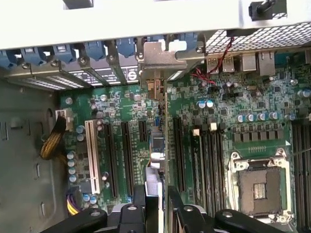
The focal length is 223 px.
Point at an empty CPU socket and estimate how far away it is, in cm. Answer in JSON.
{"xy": [263, 187], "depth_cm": 26.9}
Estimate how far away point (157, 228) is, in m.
0.130
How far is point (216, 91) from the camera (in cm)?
24.8
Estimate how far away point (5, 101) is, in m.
0.168
